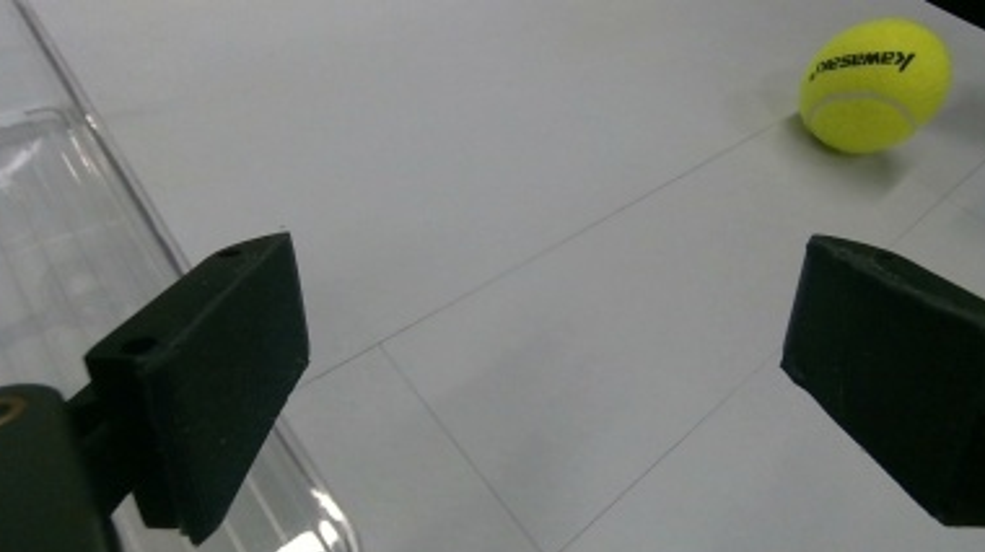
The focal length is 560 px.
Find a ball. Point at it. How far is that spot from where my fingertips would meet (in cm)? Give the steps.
Where the fingertips would meet: at (535, 287), depth ~ 10.8 cm
Ball: at (877, 84), depth ~ 27.4 cm
Ahead = object depth - fingertip depth = 27.4 - 10.8 = 16.6 cm
Right of the fingertips ~ 17.5 cm
Down from the fingertips ~ -10.7 cm
Straight-line distance = sqrt(ahead**2 + right**2 + down**2) = sqrt(16.6**2 + 17.5**2 + (-10.7)**2) = 26.4 cm
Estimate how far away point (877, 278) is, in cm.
7.7
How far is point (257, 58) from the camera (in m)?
0.28
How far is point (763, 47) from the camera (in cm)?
37.9
